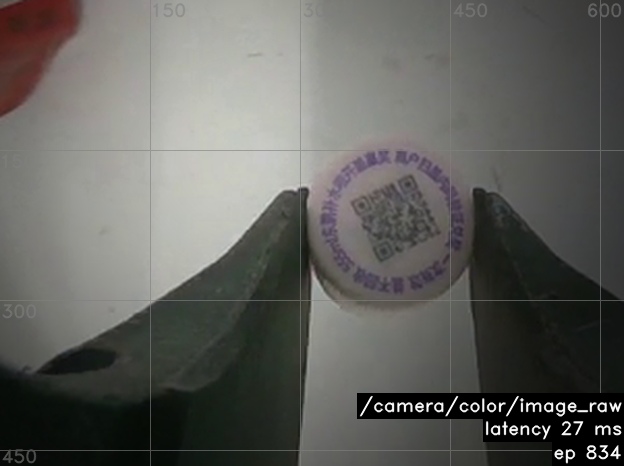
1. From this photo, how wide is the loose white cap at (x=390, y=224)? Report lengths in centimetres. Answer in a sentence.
My estimate is 2.7 cm.
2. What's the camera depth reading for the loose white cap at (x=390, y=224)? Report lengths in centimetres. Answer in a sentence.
It's about 13.2 cm away.
